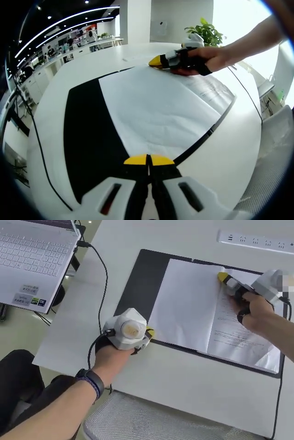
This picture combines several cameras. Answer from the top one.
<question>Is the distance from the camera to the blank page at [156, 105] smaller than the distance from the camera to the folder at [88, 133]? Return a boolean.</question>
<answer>false</answer>
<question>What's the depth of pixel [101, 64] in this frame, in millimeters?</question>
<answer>379 mm.</answer>
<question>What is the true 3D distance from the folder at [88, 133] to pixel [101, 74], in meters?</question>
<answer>Roughly 0.242 m.</answer>
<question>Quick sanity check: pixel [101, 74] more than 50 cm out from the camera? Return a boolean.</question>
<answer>false</answer>
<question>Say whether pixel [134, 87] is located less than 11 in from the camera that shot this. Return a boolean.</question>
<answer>true</answer>
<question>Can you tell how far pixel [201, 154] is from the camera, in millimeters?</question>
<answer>Somewhere near 121 mm.</answer>
